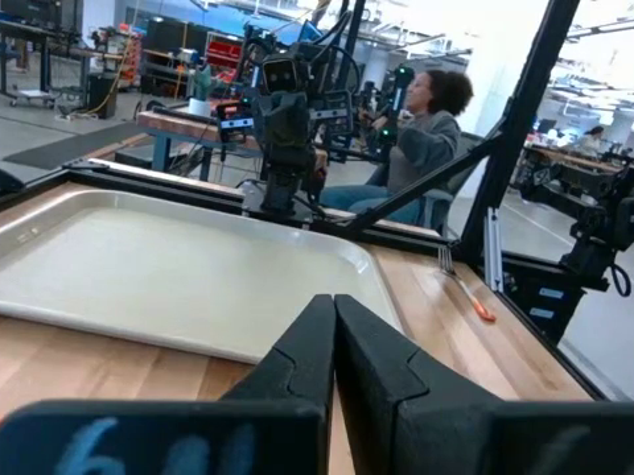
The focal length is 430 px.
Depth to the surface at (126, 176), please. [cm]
Depth: 78.1 cm.
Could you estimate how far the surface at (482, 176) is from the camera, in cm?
About 76.9 cm.
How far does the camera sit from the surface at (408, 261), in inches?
It's 28.6 in away.
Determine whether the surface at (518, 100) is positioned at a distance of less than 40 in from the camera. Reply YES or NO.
YES
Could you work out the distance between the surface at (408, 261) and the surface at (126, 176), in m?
It comes to 0.536 m.
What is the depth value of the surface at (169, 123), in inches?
The surface at (169, 123) sits about 67.2 in away.
